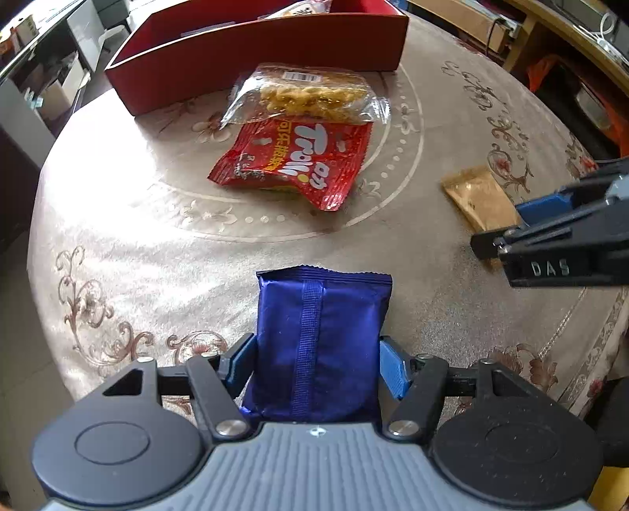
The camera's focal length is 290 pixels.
Identify the one closer to the camera: the surface at 319,181 or the surface at 394,129. Tell me briefly.
Answer:
That would be the surface at 319,181.
Along the viewing direction, how far away is the surface at 494,365? Tell me briefly.
Answer:
I'd say 0.085 metres.
What's the camera depth reading for the surface at 238,256? Tell me briefly.
Answer:
Its depth is about 0.174 metres.
